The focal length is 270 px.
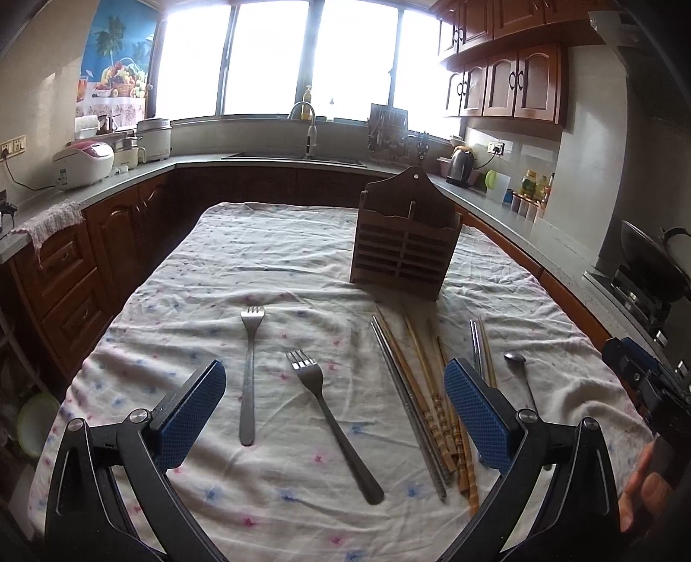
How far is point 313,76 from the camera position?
1581 mm

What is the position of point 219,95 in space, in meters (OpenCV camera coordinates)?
(-0.898, -1.491, 1.589)

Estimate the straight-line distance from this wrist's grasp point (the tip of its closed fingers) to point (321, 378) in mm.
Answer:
121

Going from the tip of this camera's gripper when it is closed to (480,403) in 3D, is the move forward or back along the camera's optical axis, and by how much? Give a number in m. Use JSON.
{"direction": "back", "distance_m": 0.056}

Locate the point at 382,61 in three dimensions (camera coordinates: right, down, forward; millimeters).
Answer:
(391, -1730, 1516)

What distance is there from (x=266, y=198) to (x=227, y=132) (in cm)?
83.4

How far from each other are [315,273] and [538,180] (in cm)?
138.4

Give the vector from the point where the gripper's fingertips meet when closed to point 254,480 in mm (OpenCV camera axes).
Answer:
(-57, 112, 22)

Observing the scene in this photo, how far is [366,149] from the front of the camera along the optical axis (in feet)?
5.617

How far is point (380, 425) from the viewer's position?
0.694ft

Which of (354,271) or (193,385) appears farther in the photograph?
(354,271)

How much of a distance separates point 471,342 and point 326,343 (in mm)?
196

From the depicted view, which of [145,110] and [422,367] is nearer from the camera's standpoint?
[422,367]

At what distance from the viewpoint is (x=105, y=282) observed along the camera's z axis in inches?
30.91

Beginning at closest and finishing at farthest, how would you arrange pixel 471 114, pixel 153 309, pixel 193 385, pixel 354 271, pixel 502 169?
1. pixel 193 385
2. pixel 153 309
3. pixel 354 271
4. pixel 471 114
5. pixel 502 169

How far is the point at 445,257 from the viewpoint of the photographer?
361 mm

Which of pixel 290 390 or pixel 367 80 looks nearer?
pixel 290 390

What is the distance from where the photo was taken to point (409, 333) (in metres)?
0.324

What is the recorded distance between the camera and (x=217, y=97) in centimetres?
159.5

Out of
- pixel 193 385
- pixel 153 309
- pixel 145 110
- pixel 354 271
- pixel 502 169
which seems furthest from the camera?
pixel 145 110

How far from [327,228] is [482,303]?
36.6cm

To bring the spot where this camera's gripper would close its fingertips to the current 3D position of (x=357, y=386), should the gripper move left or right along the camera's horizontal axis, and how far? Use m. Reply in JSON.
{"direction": "right", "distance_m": 0.025}

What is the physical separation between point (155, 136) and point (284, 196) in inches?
40.34

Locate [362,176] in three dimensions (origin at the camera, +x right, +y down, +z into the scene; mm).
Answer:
(159, -558, 1303)

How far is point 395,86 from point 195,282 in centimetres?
210.8

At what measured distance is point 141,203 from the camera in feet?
3.231

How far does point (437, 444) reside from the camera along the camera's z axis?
0.192 meters
